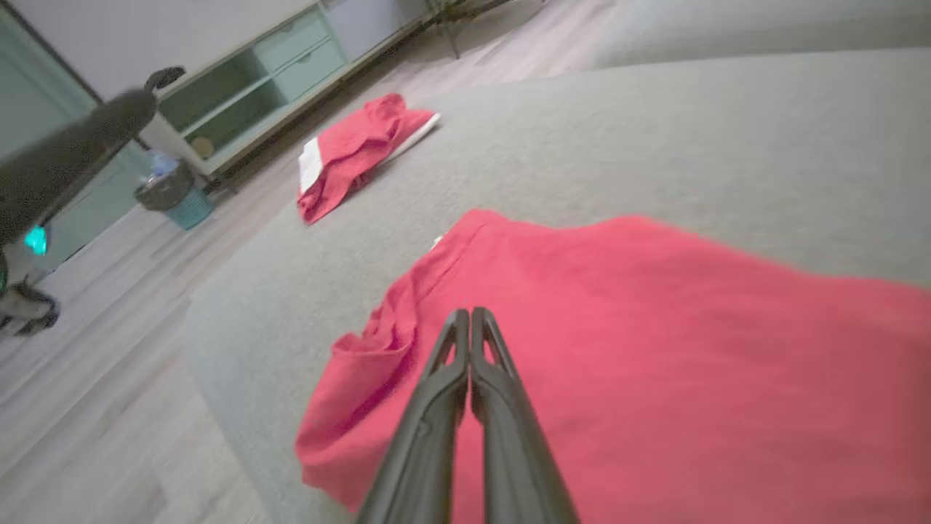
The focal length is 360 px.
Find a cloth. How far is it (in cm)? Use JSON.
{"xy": [373, 135], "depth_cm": 36.3}
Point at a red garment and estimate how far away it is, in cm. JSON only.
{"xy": [725, 372], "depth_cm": 10.5}
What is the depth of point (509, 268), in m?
0.18
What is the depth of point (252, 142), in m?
1.84
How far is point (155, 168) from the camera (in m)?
1.62
